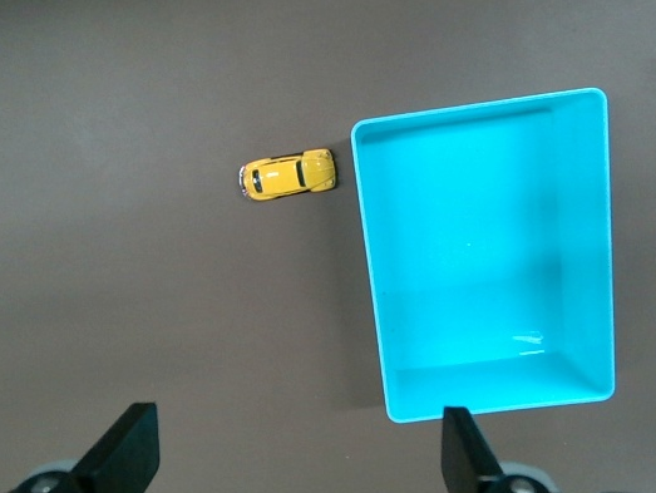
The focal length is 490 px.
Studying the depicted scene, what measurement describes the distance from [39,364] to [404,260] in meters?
0.492

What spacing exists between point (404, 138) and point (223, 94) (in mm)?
215

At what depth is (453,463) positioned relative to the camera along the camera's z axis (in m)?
0.133

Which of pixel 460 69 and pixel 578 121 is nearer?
pixel 578 121

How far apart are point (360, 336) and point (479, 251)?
0.178 metres

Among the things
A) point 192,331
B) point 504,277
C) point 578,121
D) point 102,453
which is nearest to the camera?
point 102,453

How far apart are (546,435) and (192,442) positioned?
46.0cm

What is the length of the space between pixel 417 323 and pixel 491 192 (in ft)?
0.590

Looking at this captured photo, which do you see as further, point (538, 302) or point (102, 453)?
point (538, 302)

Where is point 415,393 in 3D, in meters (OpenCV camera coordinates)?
(0.102, 0.171, 0.565)

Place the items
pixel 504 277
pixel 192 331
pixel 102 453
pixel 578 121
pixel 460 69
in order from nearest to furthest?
pixel 102 453 < pixel 578 121 < pixel 460 69 < pixel 504 277 < pixel 192 331

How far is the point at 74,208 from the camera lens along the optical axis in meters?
0.597

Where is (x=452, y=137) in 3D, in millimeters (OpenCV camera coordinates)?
(142, -125, 552)

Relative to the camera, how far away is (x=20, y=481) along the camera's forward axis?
26.52 inches

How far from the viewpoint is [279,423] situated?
634 millimetres

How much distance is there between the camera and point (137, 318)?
619mm

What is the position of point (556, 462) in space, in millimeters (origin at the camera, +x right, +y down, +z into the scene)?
(295, 279, 620)

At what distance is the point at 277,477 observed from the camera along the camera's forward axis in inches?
25.54

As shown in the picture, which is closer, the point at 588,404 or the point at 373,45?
the point at 373,45

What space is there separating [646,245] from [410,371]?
0.318 meters

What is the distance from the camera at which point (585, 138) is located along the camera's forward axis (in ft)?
1.526

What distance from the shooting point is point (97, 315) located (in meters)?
0.621

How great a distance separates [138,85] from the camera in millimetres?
564
